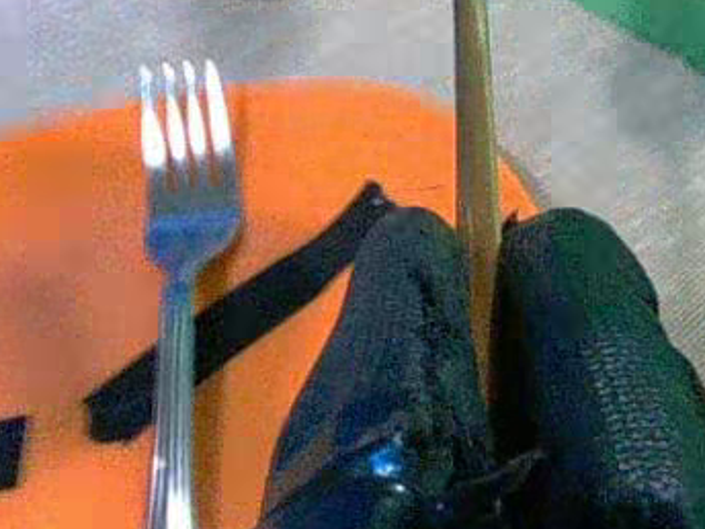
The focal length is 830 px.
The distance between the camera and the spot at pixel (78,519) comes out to 19.3cm.
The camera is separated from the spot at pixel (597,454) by 6.3cm.
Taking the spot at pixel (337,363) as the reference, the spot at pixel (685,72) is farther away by 19.7cm.
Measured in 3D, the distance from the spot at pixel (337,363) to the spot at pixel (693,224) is 18.9cm.
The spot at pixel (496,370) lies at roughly 8.4cm from the camera.
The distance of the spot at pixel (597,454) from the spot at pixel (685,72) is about 24.1cm.
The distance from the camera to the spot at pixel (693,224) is 23.2cm.
